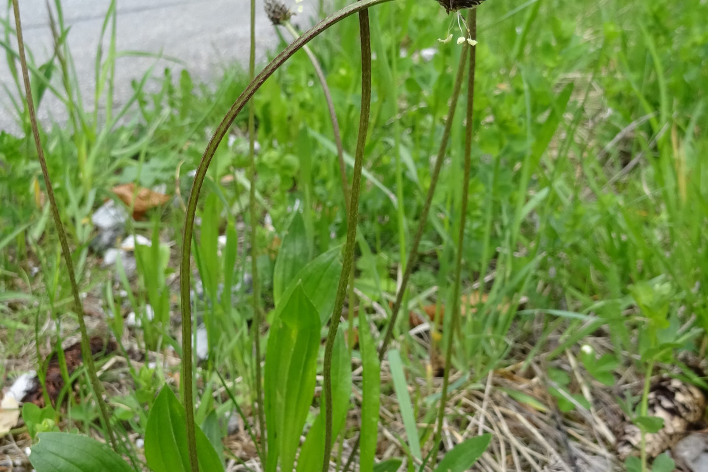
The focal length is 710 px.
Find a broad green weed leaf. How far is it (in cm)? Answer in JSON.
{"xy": [290, 383], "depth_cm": 35.2}
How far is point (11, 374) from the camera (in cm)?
47.5
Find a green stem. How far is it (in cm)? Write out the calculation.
Pixel: (423, 215)
Opposite edges: (351, 456), (465, 45)
Apparent size = √((465 − 351)² + (456 − 45)²) = 427 px
True size ≈ 22.6 cm
Distance from the camera = focal length × true size / apparent size = 710 × 22.6 / 427 = 37.6 cm
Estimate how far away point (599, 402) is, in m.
0.478
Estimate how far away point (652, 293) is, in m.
0.419
